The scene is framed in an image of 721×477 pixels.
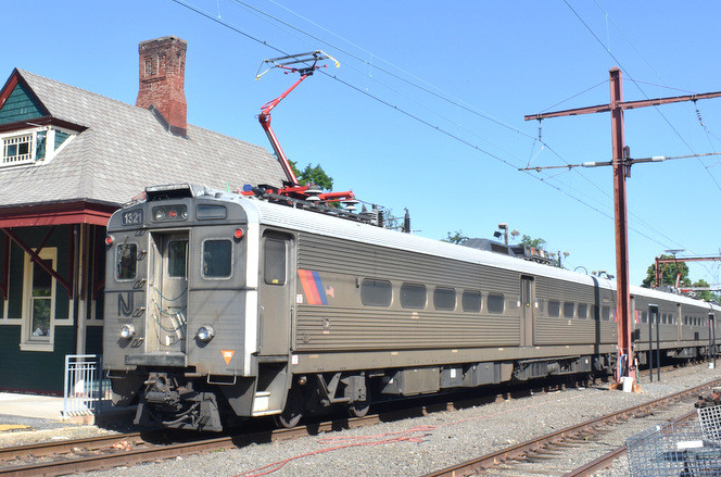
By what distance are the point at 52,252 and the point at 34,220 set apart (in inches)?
83.3

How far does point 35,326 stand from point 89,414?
15.1 feet

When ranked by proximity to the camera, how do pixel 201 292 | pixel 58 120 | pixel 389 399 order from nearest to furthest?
pixel 201 292, pixel 389 399, pixel 58 120

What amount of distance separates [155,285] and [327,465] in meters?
3.83

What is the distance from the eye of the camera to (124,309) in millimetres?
11863

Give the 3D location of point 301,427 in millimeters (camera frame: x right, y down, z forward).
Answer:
(-940, 2979, 12796)

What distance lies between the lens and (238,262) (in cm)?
1096

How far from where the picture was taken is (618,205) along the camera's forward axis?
2293 centimetres

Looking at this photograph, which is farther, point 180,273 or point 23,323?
point 23,323

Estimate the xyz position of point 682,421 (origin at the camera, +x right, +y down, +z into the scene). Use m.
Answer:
(5.71, 3.24, 14.73)

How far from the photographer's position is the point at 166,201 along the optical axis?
11.8 m

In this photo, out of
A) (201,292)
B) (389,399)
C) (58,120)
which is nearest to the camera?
(201,292)

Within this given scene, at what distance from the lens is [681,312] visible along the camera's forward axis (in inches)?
1384

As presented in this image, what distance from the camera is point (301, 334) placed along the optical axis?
11.7 metres

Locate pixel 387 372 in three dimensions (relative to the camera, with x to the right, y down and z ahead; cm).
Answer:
(46, 234, 1424)

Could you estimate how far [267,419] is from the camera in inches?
537

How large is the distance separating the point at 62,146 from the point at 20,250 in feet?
10.4

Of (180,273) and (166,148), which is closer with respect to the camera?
(180,273)

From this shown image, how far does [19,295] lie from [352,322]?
28.6 ft

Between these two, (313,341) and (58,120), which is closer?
(313,341)

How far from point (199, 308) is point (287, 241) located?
156 centimetres

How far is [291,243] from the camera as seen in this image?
1165 cm

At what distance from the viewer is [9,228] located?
1731 cm
